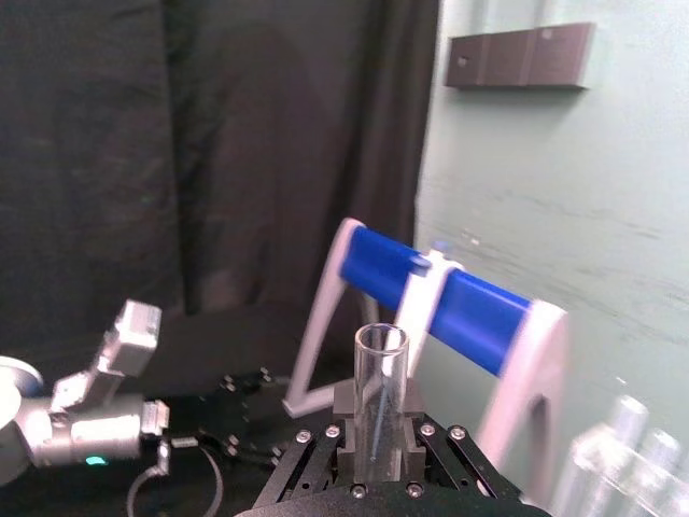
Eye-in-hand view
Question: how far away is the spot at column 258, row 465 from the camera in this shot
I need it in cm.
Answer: Somewhere near 40.7 centimeters.

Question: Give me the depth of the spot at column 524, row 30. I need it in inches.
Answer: It's about 26.7 inches away.

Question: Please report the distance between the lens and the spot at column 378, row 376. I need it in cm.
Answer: Its depth is about 13.7 centimeters.

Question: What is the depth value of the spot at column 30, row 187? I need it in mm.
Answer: Roughly 623 millimeters.

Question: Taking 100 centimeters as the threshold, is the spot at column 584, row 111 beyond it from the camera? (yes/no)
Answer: No

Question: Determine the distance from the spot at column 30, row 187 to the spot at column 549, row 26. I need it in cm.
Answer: About 82.1 centimeters.

